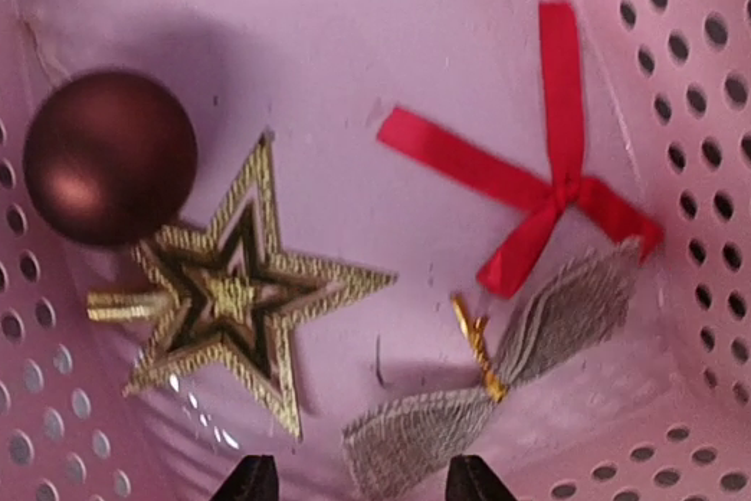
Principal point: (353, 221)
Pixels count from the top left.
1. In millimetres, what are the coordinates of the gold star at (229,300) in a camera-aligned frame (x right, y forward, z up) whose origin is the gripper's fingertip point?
(-40, 56, 30)
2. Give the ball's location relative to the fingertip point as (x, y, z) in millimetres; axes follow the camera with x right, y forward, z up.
(-61, 17, 75)
